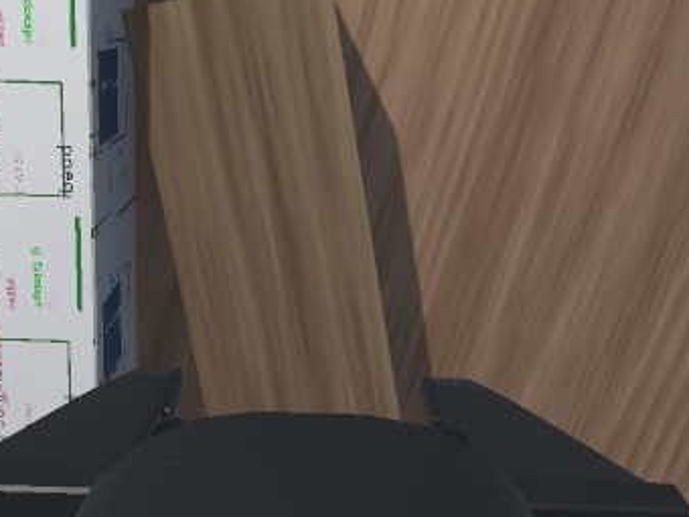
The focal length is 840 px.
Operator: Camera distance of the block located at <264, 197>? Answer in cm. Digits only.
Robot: 26.2
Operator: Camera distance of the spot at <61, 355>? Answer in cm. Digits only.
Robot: 24.9
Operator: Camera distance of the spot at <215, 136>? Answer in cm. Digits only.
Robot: 25.6
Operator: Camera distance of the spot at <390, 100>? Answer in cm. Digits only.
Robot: 29.8
